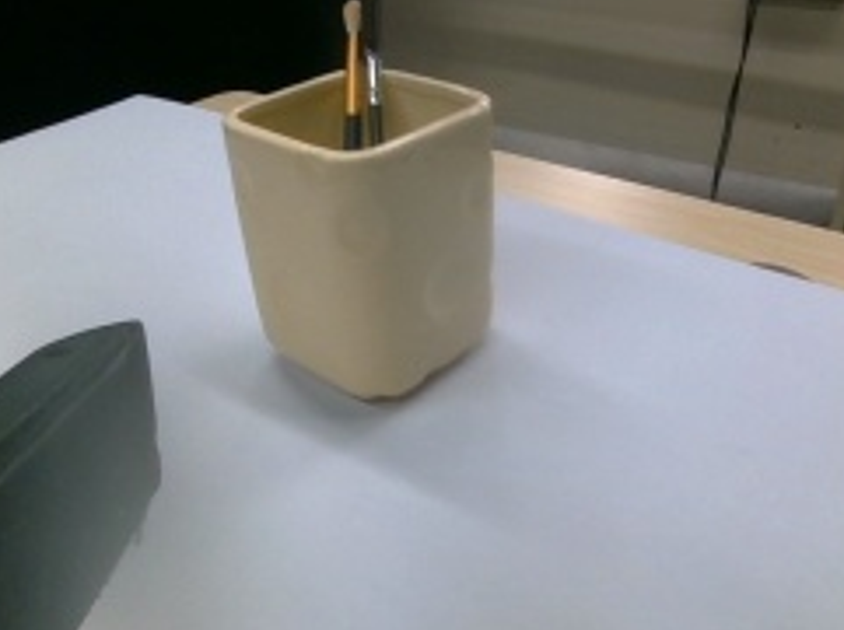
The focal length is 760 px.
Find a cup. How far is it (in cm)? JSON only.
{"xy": [365, 222], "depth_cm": 26.1}
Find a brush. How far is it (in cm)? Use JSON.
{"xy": [351, 8], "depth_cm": 32.0}
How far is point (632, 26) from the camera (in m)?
1.467
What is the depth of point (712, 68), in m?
1.418
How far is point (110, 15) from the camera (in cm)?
94.0
